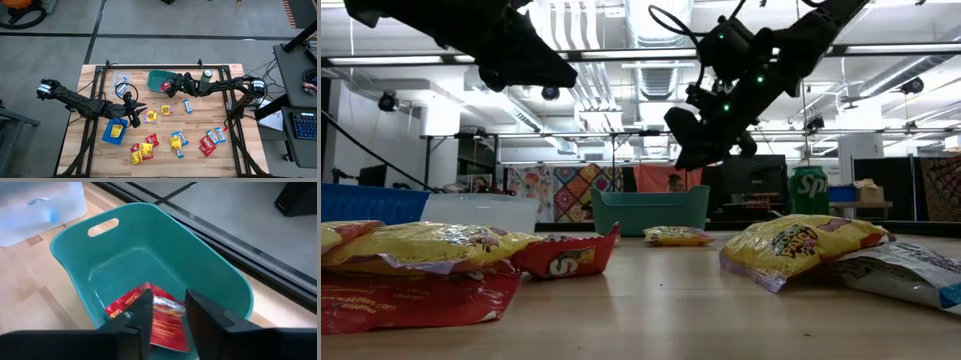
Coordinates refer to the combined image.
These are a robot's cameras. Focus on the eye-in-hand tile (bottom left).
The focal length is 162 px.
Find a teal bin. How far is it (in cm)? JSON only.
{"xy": [208, 276], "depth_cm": 19.8}
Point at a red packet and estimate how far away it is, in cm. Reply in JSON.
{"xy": [168, 323], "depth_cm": 18.4}
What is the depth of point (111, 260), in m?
0.263
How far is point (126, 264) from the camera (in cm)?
26.3
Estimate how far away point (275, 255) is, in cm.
145.5
